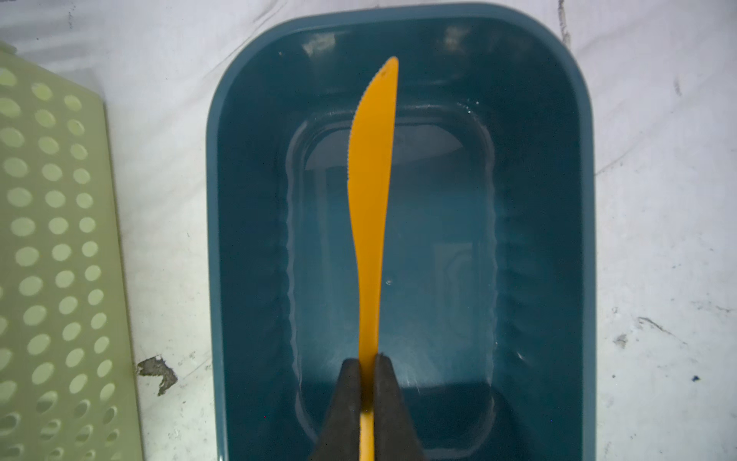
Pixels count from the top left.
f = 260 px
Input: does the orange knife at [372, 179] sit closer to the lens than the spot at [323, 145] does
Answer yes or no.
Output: Yes
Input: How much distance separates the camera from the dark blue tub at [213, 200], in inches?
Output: Roughly 4.5 in
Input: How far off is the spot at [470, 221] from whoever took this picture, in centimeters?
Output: Roughly 16.8 cm
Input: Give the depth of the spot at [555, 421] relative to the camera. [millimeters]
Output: Roughly 122 mm
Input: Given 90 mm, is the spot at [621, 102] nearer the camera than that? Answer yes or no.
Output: No
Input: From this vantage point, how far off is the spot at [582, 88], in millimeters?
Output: Roughly 102 mm
